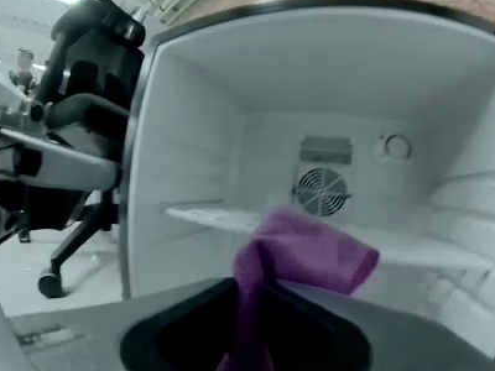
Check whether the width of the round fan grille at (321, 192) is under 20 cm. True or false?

True.

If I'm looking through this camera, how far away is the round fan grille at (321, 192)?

29.8 cm.

